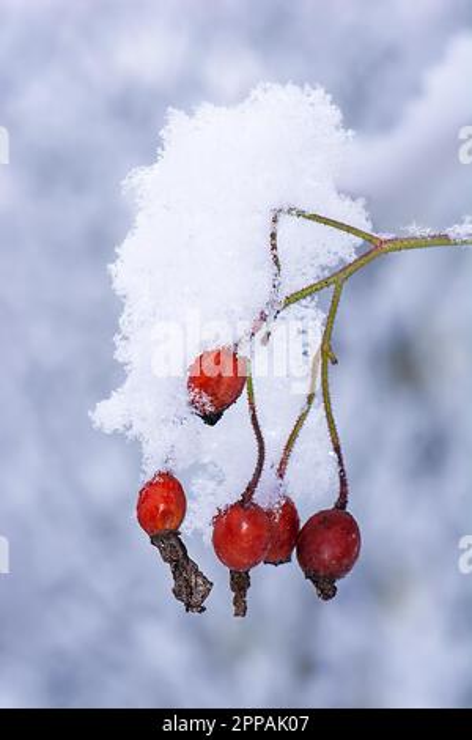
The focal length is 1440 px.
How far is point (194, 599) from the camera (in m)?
0.241
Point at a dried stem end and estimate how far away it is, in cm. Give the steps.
Position in the image: (183, 572)
Opposite edges: (162, 532), (203, 610)
Size in the image = sqrt((203 - 162)**2 + (610 - 532)**2) = 88 px
Actual size ~ 1.5 cm
Depth = focal length * actual size / size in the image = 1440 * 1.5 / 88 = 24.5 cm
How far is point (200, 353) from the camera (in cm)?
24.3
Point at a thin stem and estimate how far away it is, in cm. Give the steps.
Position in the image: (326, 392)
Opposite edges: (337, 281), (339, 507)
Size in the image = sqrt((339 - 337)**2 + (507 - 281)**2) = 226 px
Actual size ~ 4.0 cm
Depth = focal length * actual size / size in the image = 1440 * 4.0 / 226 = 25.5 cm
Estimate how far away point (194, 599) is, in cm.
24.1
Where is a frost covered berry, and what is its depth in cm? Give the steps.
Position in the image: (328, 548)
Opposite edges: (320, 595), (335, 509)
Size in the image = sqrt((335 - 320)**2 + (595 - 509)**2) = 87 px
Actual size ~ 1.5 cm
Depth = focal length * actual size / size in the image = 1440 * 1.5 / 87 = 24.8 cm
